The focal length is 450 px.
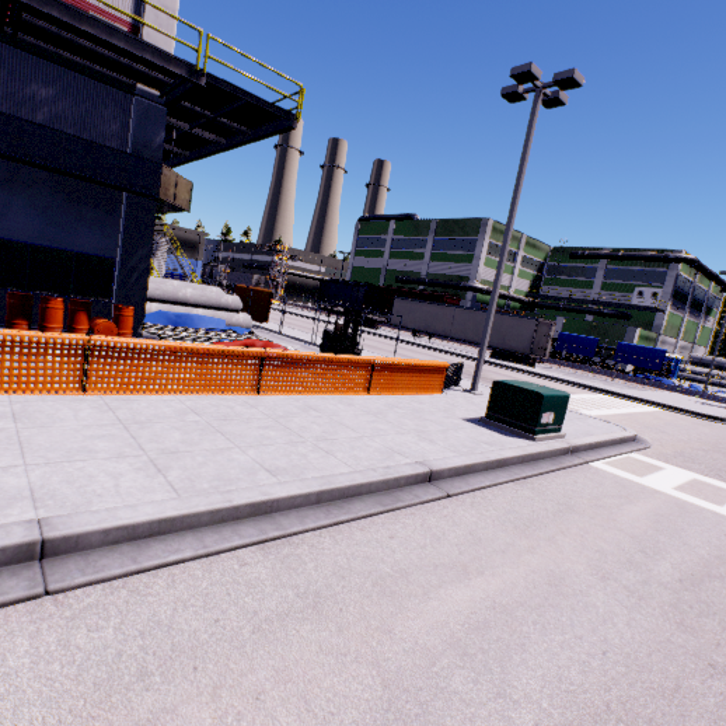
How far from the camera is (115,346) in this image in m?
7.71

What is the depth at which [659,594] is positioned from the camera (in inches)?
201

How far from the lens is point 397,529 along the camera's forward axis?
5.48 m

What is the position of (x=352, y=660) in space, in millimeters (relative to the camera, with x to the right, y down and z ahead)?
(-81, 2233, 3333)

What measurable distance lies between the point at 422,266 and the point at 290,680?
60926 millimetres

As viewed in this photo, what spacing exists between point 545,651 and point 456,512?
97.8 inches

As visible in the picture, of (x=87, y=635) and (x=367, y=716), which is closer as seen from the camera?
(x=367, y=716)

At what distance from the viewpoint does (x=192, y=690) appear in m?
2.85

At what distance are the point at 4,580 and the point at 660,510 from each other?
9.18 metres

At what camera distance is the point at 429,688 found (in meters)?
3.21

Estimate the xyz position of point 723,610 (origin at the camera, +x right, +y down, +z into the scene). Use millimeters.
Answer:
(3997, 2748, 5023)

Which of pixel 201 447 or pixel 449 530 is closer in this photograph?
pixel 449 530

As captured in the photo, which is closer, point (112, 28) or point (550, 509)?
point (550, 509)

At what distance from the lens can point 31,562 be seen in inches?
142

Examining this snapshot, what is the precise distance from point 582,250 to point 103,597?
68613 millimetres

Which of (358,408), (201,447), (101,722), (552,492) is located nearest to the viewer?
(101,722)

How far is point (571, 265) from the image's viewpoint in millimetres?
62810

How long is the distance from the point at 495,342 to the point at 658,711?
3292cm

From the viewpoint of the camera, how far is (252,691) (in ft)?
9.58

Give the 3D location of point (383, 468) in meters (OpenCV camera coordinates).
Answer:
(0.30, 1.57, 6.61)

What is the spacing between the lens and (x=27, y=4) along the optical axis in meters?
9.72

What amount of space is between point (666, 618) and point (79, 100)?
17.6m

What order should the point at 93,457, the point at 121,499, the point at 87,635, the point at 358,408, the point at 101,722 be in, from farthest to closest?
the point at 358,408 → the point at 93,457 → the point at 121,499 → the point at 87,635 → the point at 101,722
